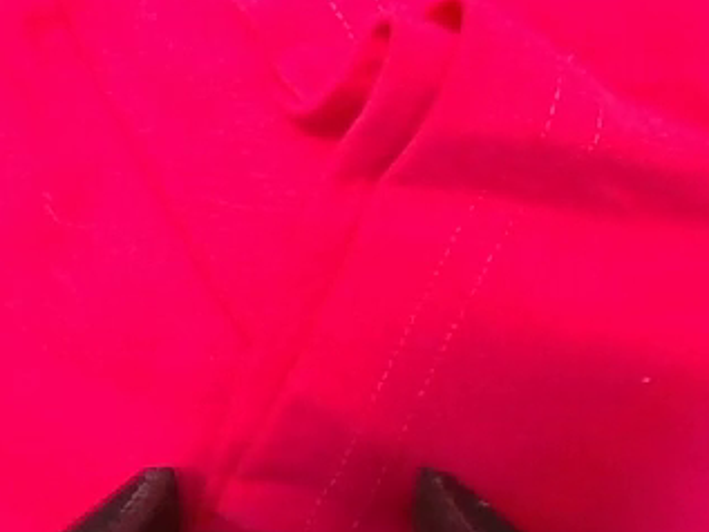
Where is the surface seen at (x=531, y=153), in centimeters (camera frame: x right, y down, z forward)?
(2.7, -1.7, 14.3)

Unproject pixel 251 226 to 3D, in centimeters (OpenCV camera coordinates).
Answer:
(-1.8, -0.7, 15.5)

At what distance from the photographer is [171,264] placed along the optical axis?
0.15 metres

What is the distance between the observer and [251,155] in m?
0.16

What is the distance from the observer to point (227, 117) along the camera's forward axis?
15.7 centimetres

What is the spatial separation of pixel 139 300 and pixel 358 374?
43 mm

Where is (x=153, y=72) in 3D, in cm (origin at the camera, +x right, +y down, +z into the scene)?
(-3.6, -3.4, 15.8)

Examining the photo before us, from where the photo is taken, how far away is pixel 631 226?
0.14 meters

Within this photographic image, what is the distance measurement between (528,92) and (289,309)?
0.05 m

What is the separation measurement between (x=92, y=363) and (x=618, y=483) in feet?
0.30

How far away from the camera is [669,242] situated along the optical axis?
0.14 m

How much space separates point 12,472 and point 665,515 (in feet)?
0.36

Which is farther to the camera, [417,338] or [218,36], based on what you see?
[218,36]

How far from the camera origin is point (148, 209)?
0.511 feet

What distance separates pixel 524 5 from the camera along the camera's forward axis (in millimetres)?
158

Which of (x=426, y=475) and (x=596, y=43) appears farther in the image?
(x=596, y=43)

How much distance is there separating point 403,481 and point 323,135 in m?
0.06

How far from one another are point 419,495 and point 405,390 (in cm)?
1.7

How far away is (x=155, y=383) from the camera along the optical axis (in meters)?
0.15

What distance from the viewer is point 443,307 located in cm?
13.8
